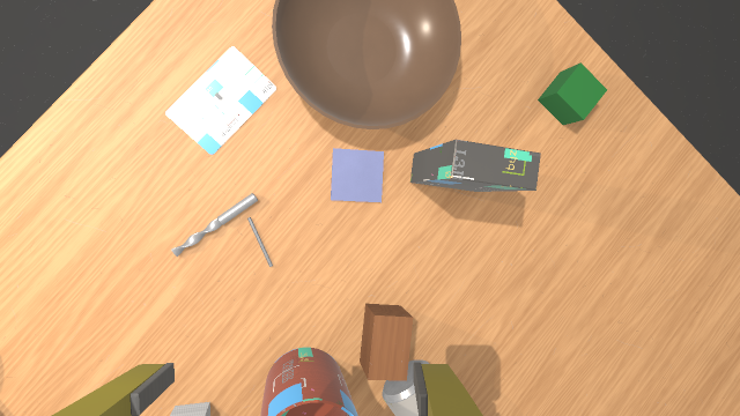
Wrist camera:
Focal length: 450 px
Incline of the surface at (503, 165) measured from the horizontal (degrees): 0
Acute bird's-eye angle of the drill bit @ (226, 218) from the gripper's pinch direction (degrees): 35
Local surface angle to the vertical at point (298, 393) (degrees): 0
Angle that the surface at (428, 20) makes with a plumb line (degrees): 42
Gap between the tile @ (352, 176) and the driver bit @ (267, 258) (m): 0.073
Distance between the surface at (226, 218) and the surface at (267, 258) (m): 0.052
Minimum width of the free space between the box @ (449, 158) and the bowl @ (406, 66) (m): 0.028
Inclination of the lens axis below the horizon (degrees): 79
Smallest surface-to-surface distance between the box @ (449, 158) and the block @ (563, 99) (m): 0.091
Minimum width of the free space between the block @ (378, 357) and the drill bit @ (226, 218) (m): 0.141
